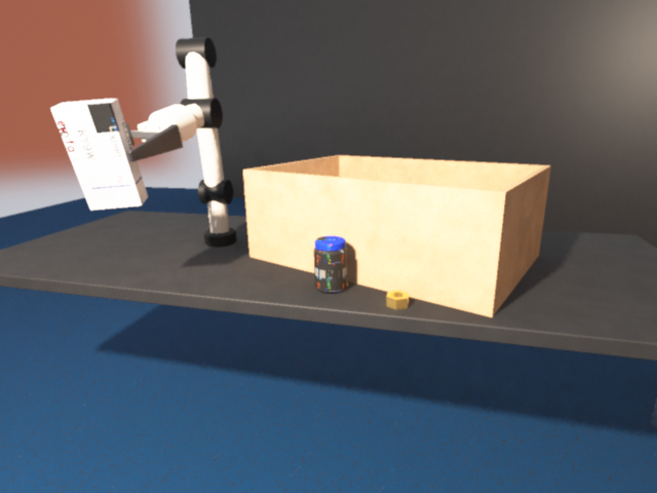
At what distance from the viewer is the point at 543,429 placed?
1386 mm

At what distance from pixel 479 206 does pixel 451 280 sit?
146 mm

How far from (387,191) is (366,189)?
0.045 meters

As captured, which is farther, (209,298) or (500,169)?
(500,169)

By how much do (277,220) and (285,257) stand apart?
0.090 m

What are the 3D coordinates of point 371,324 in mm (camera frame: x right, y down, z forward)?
(77, 140, 763)

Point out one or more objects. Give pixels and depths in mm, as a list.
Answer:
- jar (331, 264): 820 mm
- box (101, 153): 701 mm
- nut (397, 300): 766 mm

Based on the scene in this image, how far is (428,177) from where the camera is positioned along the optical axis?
3.763ft

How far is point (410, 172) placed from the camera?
46.25 inches

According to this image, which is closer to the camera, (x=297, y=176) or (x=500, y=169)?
(x=297, y=176)

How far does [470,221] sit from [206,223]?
0.959m

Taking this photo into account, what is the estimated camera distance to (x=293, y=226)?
0.959 m

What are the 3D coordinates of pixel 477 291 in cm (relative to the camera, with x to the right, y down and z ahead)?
(26.2, 7.8, 73.9)

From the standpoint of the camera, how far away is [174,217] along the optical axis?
1.515 m

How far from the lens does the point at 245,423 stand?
1439 mm

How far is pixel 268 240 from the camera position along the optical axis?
1.019 meters

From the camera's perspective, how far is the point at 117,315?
2241 millimetres

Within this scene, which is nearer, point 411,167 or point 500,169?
point 500,169
